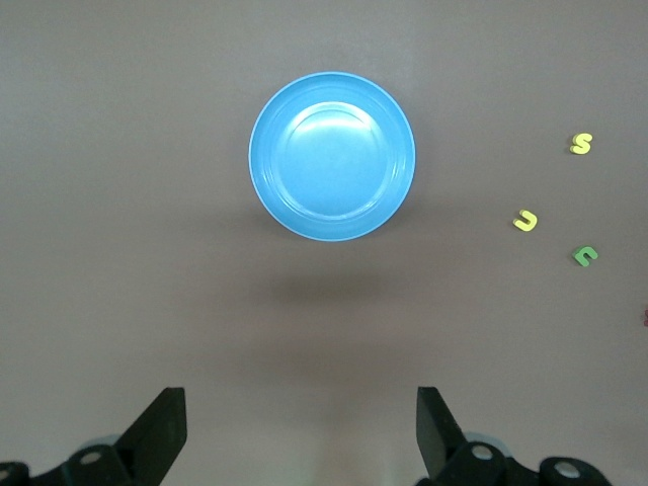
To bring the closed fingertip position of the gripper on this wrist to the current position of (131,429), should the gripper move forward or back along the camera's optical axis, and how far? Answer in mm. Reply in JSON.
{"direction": "back", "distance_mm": 47}

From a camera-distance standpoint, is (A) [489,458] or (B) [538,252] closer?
(A) [489,458]

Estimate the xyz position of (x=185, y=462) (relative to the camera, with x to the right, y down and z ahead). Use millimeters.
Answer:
(-226, 343, 622)

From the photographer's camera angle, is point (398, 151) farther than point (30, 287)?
No

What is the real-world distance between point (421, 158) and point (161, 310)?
0.408m

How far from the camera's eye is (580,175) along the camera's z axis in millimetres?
487

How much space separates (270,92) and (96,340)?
0.429m

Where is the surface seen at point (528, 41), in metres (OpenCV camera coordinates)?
(0.231, -0.238, 0.448)

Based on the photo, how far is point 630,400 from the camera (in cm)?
57.1

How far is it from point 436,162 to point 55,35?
0.481 metres

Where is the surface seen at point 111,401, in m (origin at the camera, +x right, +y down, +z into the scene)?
(-0.329, 0.235, 0.594)

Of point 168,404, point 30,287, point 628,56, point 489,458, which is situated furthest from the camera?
point 30,287

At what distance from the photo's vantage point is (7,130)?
0.490 m

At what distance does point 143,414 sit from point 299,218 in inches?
14.99

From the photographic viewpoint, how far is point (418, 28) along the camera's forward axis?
44.9 centimetres

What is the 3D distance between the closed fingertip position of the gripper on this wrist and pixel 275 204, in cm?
34.9

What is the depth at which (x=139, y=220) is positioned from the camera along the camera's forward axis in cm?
51.6

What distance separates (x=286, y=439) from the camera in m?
0.605

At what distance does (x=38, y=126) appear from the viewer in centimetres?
48.7

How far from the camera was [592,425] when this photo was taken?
0.584m

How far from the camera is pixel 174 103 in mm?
477

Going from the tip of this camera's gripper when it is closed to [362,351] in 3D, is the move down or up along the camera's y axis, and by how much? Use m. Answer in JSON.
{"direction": "down", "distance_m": 0.087}

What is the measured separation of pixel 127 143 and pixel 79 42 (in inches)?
4.86

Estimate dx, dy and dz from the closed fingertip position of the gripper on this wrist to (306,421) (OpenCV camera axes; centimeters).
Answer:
(-2.1, 20.3, 43.0)

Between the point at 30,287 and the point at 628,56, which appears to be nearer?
the point at 628,56

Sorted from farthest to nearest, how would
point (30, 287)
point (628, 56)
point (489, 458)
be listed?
point (30, 287) → point (628, 56) → point (489, 458)

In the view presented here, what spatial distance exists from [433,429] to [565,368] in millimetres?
547
